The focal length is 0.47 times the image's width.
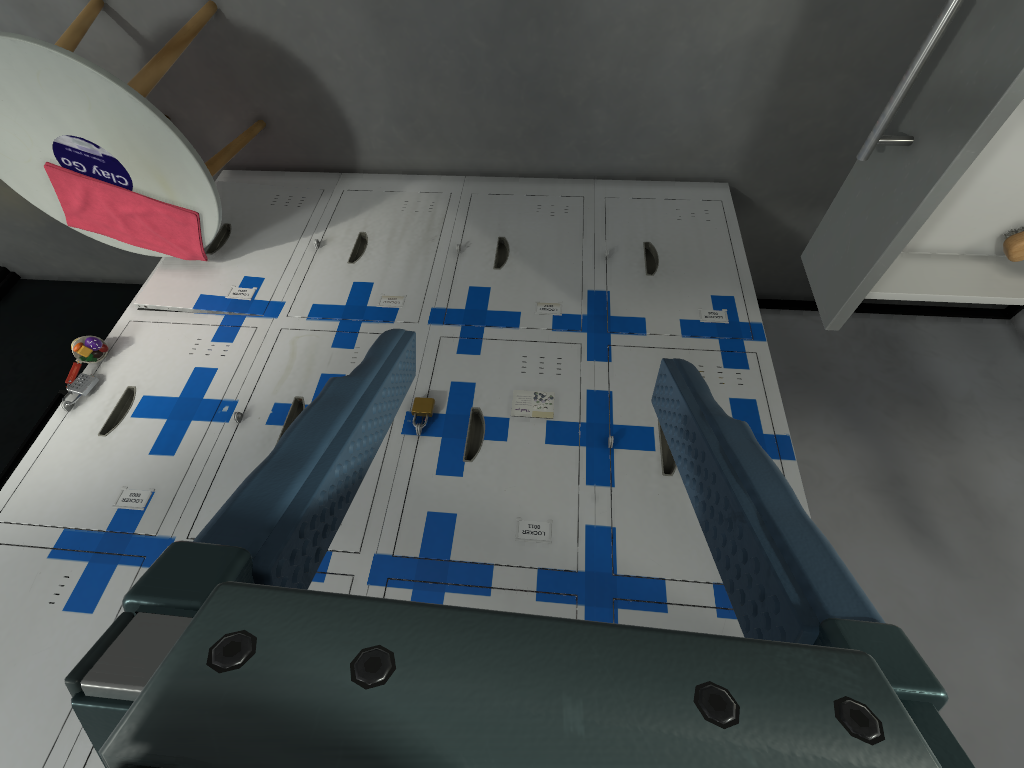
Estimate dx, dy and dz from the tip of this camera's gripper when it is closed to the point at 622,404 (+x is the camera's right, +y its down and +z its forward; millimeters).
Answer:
(196, 44, 753)

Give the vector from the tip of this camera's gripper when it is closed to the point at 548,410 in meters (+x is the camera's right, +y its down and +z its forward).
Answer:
(0.059, 0.055, 0.747)

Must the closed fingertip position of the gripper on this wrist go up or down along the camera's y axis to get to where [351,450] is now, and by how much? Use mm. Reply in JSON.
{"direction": "down", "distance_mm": 20}

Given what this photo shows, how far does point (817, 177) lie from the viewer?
49.21 inches

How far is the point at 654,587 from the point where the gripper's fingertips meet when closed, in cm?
68.4

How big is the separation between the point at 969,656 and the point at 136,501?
5.437 feet

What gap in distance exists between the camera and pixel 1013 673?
3.375 ft

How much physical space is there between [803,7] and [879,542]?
3.840 ft

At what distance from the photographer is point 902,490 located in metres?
1.252

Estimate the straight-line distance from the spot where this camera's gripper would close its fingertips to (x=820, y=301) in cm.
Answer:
65.8

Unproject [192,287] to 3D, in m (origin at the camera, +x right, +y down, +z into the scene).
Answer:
(-0.715, -0.216, 1.112)

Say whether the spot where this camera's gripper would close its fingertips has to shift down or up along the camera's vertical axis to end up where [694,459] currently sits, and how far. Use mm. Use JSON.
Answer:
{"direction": "down", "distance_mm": 25}

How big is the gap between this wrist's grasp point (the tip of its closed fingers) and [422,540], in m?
0.691

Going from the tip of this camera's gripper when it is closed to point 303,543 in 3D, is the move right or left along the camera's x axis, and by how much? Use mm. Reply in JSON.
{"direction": "left", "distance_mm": 45}

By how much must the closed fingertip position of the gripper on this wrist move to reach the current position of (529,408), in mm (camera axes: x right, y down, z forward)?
(24, 51, 751)

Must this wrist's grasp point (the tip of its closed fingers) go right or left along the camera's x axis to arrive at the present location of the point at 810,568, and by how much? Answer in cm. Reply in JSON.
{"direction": "right", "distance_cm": 4.3}

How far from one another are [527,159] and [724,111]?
0.471m

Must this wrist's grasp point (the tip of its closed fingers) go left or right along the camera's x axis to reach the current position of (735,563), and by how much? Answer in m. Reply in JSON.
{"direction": "right", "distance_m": 0.036}

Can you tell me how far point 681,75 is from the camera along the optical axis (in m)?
1.084

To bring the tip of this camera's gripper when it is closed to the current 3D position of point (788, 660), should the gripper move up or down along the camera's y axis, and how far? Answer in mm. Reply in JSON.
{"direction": "down", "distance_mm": 38}
